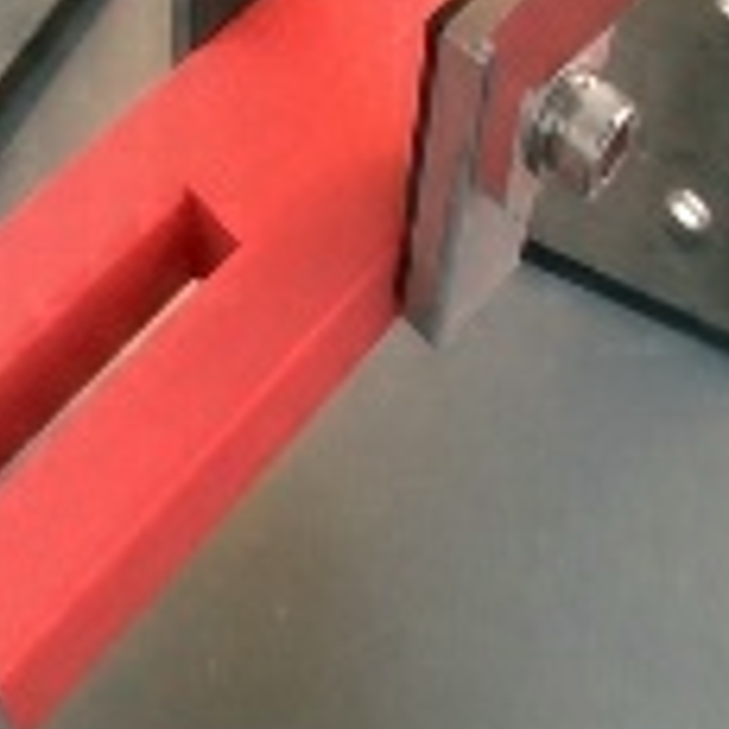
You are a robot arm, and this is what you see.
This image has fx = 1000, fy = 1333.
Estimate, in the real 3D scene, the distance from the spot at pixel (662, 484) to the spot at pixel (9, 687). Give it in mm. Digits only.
185
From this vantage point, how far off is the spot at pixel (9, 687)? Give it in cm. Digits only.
10.3
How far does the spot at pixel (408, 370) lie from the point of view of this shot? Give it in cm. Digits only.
26.1
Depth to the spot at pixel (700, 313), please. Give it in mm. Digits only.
271
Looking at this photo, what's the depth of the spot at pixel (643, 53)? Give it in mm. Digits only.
319
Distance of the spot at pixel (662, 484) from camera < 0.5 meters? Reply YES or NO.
YES
